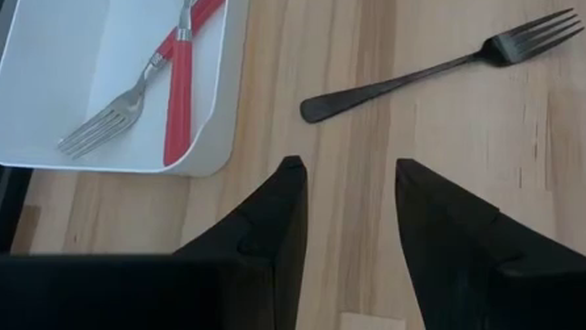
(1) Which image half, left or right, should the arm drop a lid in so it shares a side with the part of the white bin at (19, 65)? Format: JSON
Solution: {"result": "left"}
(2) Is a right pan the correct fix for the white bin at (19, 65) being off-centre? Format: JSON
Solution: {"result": "no"}
